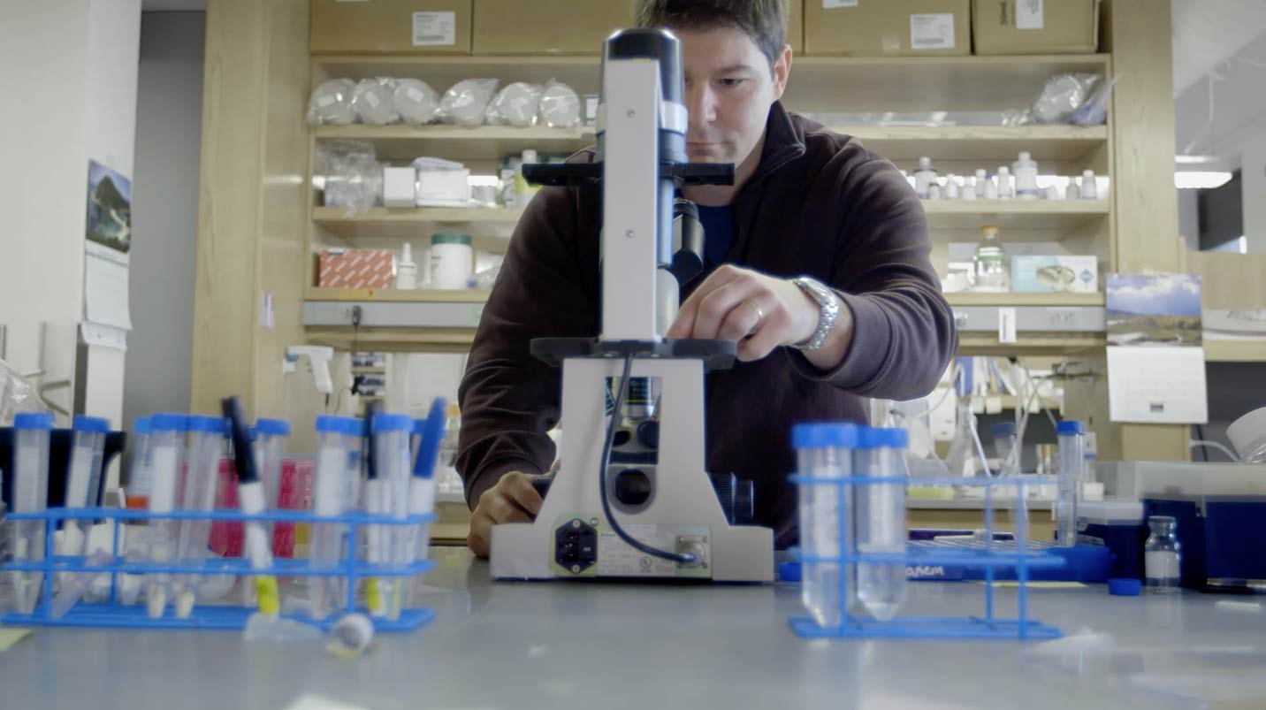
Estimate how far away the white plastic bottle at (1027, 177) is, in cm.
297.3
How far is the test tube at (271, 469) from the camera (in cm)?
75.8
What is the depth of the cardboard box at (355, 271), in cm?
305.7
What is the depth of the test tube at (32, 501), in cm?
74.5
